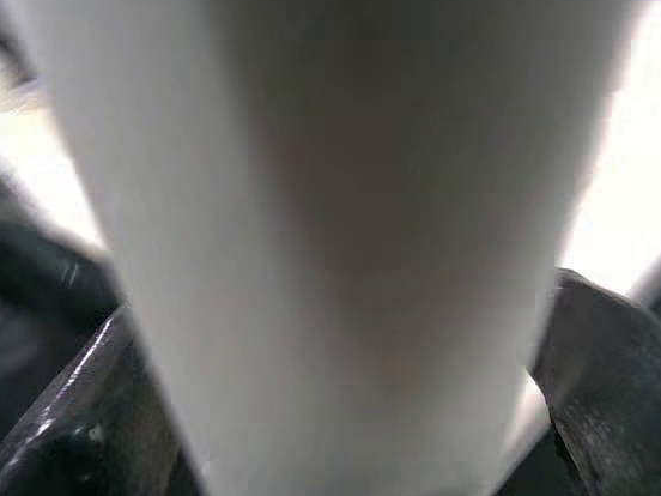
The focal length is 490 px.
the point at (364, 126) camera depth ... 42 millimetres.
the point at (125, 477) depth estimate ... 61 millimetres.
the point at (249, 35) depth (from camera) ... 40 millimetres.
